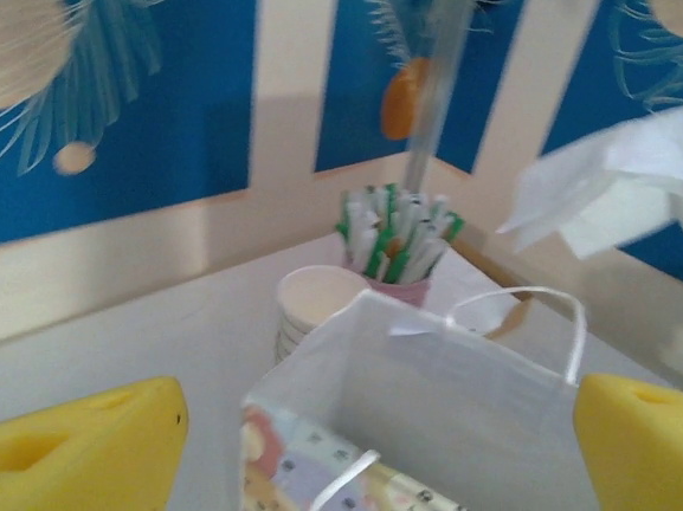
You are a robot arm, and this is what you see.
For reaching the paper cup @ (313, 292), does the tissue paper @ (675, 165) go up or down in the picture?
down
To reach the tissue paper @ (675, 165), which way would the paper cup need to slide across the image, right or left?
right
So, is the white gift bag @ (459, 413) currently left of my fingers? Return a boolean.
False
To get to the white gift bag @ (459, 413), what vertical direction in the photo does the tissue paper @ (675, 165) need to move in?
down
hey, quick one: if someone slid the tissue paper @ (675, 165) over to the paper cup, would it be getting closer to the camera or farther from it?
farther
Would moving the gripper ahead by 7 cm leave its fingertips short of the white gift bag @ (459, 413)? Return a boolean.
True
